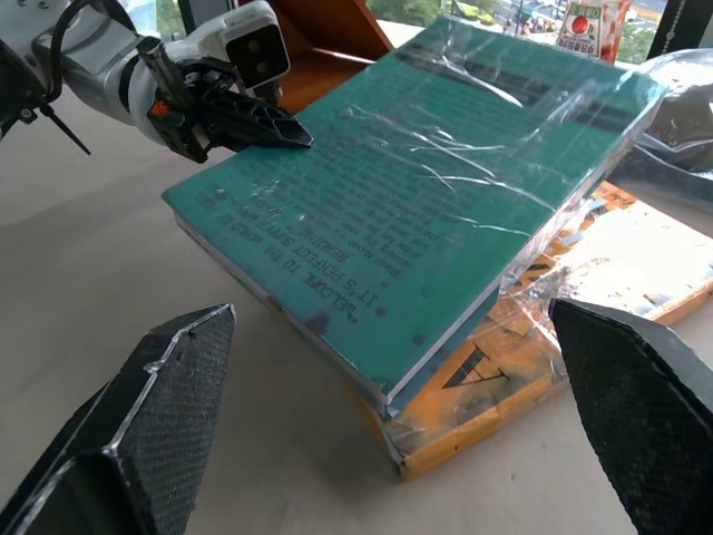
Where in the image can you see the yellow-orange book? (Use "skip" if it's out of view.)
(524, 379)
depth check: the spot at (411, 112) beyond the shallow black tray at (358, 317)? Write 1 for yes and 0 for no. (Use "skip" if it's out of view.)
skip
